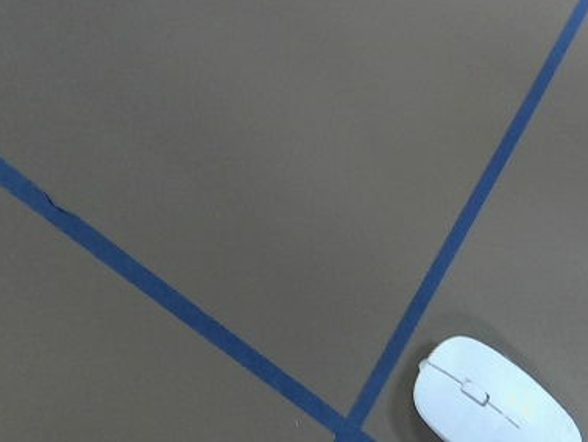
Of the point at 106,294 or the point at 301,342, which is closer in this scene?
the point at 106,294

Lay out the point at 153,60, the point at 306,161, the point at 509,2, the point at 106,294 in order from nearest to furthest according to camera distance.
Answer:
the point at 106,294 < the point at 153,60 < the point at 306,161 < the point at 509,2

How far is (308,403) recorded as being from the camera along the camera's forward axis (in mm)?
358

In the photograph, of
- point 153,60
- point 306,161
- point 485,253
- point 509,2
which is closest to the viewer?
point 153,60

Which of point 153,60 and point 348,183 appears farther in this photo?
point 348,183

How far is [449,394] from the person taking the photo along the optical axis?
0.37 metres

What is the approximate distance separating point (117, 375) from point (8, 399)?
1.79 inches

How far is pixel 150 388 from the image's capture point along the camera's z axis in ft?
1.08

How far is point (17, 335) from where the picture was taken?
12.19 inches

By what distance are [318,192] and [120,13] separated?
0.13m

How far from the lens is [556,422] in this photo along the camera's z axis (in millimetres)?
392

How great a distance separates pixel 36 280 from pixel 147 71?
11.3 centimetres

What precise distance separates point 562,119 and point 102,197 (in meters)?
0.29

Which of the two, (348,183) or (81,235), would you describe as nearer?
(81,235)

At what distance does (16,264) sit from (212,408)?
109mm

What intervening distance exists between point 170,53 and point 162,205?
0.08m

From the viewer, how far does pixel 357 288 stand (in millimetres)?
381

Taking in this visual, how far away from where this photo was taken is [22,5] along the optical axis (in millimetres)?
335

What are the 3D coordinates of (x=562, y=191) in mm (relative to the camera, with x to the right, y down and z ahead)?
(167, -19, 450)

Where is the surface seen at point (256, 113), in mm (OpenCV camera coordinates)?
(-19, -56, 375)

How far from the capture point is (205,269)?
34.9 cm

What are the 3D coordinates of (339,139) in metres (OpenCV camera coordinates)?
(0.025, -0.044, 0.393)

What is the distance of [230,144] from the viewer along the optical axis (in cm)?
36.6
